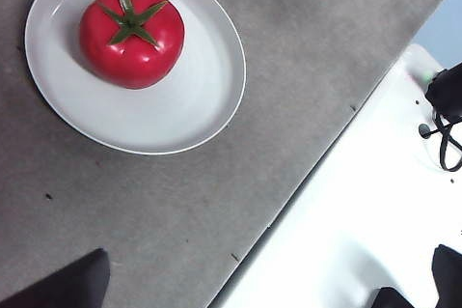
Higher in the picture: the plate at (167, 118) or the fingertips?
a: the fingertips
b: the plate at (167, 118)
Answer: b
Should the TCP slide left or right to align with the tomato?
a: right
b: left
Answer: b
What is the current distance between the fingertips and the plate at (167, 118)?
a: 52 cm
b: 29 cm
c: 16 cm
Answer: b
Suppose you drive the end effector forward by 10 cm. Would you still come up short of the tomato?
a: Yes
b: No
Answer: a
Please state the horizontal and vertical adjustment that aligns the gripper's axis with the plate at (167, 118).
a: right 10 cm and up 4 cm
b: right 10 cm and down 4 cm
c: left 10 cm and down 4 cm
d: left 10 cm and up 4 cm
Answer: c
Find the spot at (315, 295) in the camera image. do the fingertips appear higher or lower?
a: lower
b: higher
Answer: b
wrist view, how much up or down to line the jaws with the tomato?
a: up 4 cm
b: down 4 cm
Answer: a
